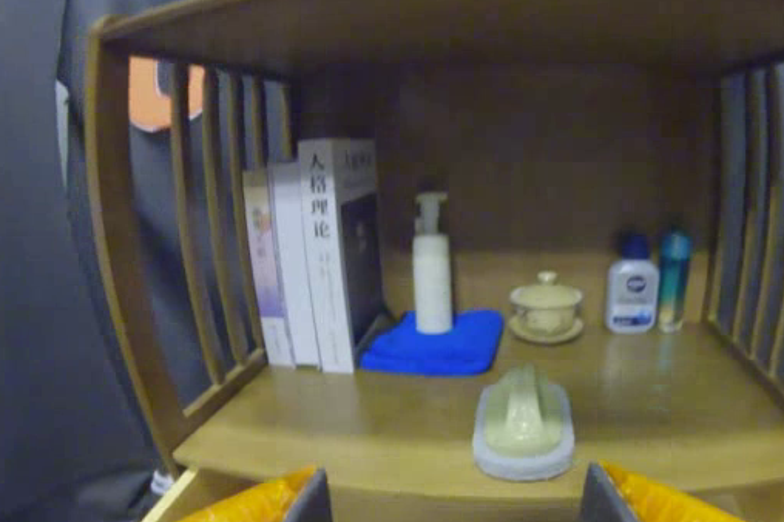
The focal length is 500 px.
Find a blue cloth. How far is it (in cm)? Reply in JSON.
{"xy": [459, 352], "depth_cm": 52.3}
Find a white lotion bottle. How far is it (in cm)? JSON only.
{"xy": [431, 244], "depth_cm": 57.7}
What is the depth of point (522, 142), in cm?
57.3
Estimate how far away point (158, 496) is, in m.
1.06
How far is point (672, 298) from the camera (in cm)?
58.5
